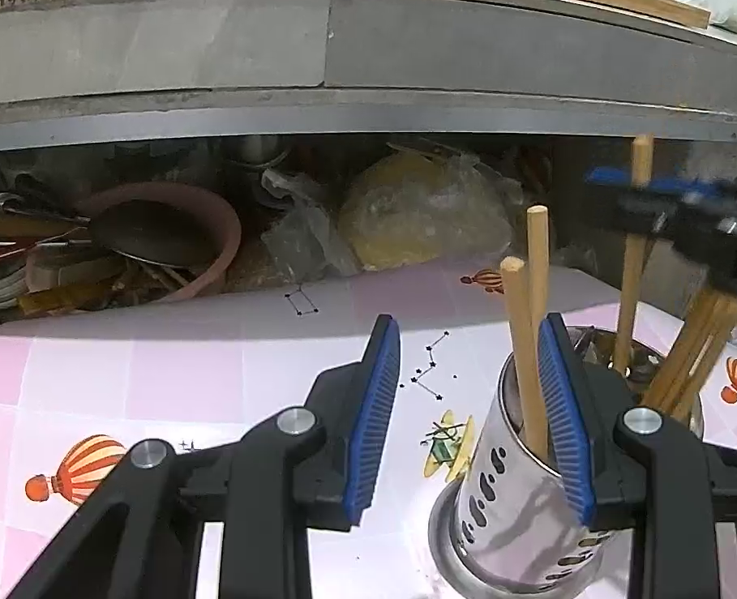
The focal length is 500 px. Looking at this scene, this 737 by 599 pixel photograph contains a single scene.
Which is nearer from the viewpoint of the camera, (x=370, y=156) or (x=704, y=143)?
(x=704, y=143)

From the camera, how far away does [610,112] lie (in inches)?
12.18

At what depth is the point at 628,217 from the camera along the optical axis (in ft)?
0.487

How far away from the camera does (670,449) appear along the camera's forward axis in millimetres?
72

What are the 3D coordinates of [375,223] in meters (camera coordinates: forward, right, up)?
(0.533, 0.008, 0.082)

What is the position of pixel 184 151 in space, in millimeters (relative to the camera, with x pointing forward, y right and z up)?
(728, -299, 218)

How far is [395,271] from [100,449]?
1.084 ft

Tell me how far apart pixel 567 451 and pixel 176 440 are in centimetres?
32.8

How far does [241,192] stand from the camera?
68.3 centimetres

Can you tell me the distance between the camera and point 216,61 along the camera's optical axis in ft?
0.806

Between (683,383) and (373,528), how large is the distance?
0.230 metres

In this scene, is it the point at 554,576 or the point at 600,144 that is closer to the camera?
the point at 554,576

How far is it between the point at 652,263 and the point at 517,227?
7.41 inches

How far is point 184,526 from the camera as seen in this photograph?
80 mm

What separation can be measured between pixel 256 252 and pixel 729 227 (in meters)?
0.533

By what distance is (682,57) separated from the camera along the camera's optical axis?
11.34 inches

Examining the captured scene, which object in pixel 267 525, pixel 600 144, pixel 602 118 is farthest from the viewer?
pixel 600 144

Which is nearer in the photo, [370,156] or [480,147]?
[370,156]

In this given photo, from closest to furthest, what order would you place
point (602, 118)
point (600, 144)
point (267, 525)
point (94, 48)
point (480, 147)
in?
point (267, 525) → point (94, 48) → point (602, 118) → point (600, 144) → point (480, 147)

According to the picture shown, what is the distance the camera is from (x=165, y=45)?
234mm

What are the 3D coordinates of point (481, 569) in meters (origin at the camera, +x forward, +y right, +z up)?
(0.269, 0.059, -0.169)

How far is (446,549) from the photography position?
299 millimetres

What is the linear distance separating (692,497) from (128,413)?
15.09 inches
